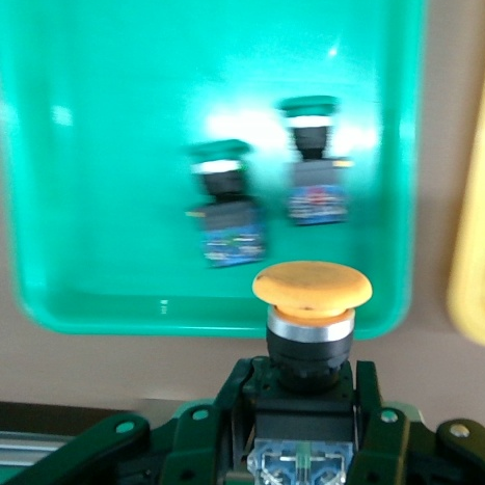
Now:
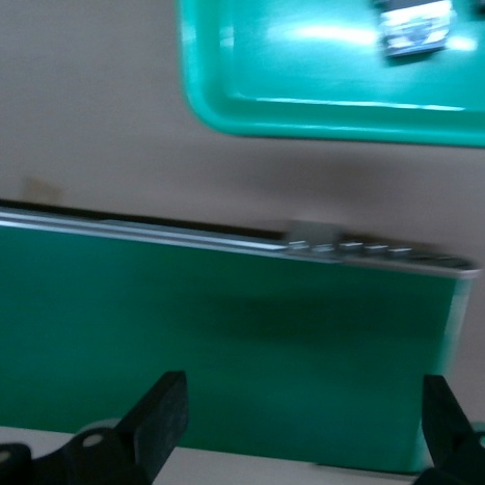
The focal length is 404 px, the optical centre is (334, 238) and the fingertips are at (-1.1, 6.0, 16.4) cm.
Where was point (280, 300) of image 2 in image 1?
out of view
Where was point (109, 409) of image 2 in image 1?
out of view
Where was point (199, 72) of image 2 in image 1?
[40, 281]
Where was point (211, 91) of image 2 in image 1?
[53, 296]
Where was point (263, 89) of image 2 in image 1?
[108, 284]
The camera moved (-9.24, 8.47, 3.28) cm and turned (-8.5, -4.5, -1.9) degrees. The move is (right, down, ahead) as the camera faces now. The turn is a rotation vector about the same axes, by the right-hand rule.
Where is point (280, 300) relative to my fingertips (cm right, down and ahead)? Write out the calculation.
Same point in image 1: out of view, so can't triangulate
Depth: about 23.9 cm
Right of the camera = (x - centre x) * depth / focal length = (280 - 334) * 23.9 / 404 = -3.2 cm
Down from the camera = (y - centre y) * depth / focal length = (300 - 238) * 23.9 / 404 = 3.7 cm
Offset = (right, down, depth) - fingertips = (-3.2, 3.7, 23.9) - (-1.1, 6.0, 16.4) = (-2.1, -2.3, 7.5) cm
Would the fingertips close on that exact spot? no
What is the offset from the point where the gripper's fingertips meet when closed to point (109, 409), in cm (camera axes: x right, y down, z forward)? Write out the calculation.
Same point in image 1: out of view, so can't triangulate
Depth: about 26.4 cm
Right of the camera: about -14.9 cm
Down from the camera: about 11.3 cm
Offset = (right, down, depth) - fingertips = (-14.9, 11.3, 26.4) - (-1.1, 6.0, 16.4) = (-13.8, 5.3, 10.0) cm
Would the fingertips close on that exact spot? no
